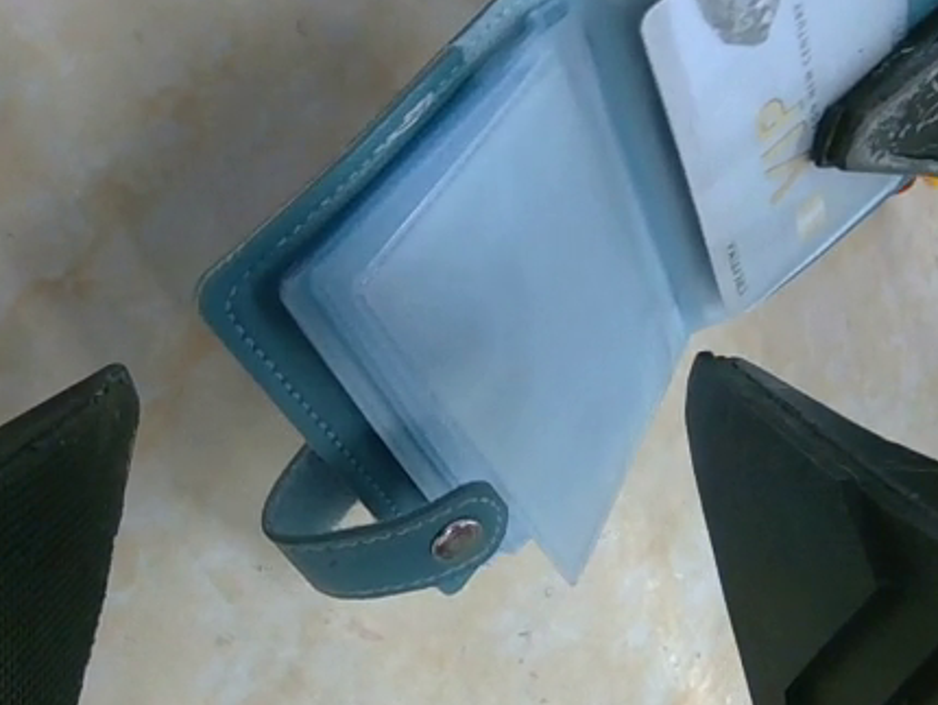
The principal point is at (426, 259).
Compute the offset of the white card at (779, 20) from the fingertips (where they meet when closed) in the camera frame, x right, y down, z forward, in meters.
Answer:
(0.063, -0.062, 0.017)
